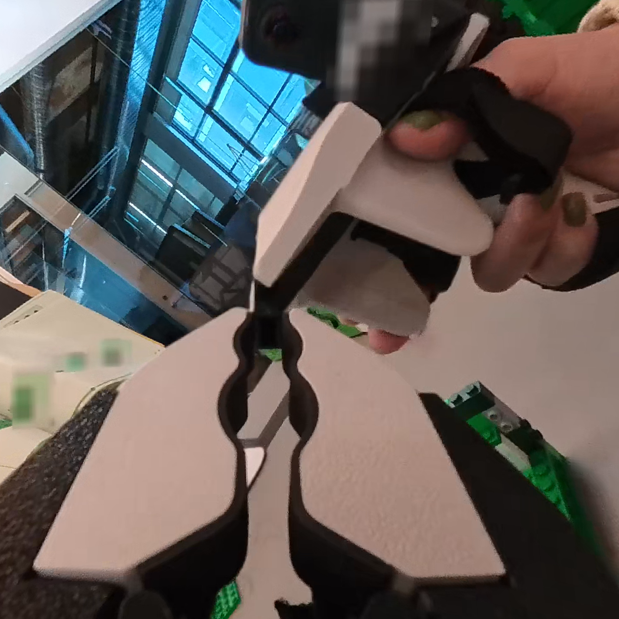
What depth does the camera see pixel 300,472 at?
7.6 cm.

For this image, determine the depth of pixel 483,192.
16.1 cm.

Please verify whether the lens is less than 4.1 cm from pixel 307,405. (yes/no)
No.

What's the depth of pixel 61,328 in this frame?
54.9 cm.

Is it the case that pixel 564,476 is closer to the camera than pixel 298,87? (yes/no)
Yes.

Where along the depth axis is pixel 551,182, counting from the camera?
14.6 cm.

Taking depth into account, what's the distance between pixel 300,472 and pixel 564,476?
18.1 cm.

